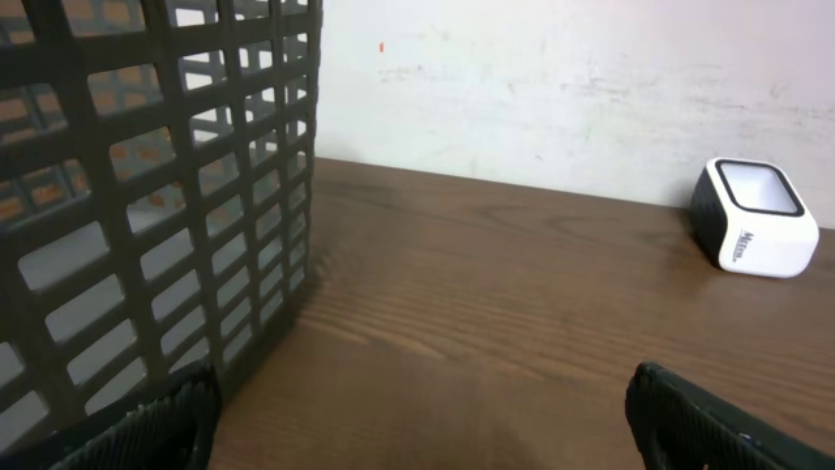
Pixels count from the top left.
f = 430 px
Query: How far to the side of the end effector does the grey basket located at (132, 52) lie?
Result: 9.5 cm left
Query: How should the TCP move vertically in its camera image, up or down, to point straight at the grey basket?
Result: up
